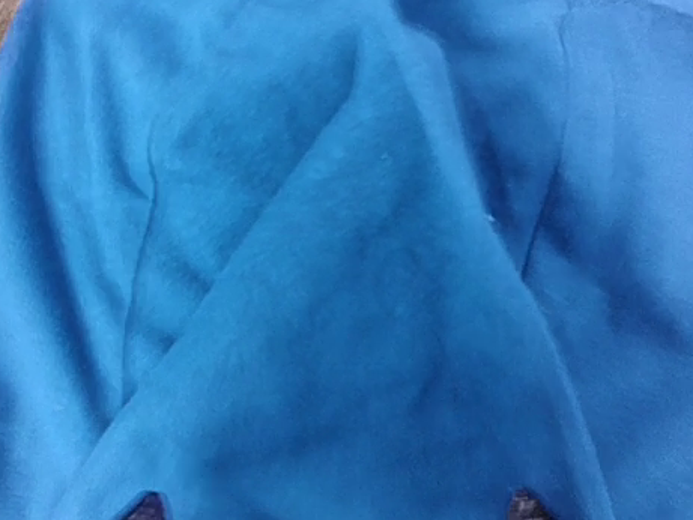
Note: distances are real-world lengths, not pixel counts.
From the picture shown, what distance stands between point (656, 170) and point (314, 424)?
0.335ft

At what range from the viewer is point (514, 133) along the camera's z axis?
114 mm

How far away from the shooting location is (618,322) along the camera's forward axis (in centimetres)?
11.0

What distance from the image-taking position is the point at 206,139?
0.393ft

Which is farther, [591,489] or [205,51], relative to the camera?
[205,51]

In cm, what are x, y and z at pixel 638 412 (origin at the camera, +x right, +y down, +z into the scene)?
(7.0, 3.6, 10.6)

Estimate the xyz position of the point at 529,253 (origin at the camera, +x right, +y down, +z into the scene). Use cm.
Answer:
(4.2, -0.2, 11.2)

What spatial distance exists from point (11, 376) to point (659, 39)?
0.656ft

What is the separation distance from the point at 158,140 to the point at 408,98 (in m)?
0.06

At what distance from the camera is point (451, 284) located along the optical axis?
113mm

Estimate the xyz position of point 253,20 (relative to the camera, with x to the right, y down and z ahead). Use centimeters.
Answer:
(-2.4, -6.2, 12.1)

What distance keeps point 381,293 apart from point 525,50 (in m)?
0.07

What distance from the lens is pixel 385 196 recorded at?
11.5cm

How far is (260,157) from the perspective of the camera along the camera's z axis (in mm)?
119

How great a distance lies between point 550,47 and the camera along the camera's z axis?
114 millimetres

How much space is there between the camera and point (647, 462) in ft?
0.34

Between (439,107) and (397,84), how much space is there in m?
0.01

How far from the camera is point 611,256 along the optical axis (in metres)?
0.11

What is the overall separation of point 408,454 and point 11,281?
0.11 metres
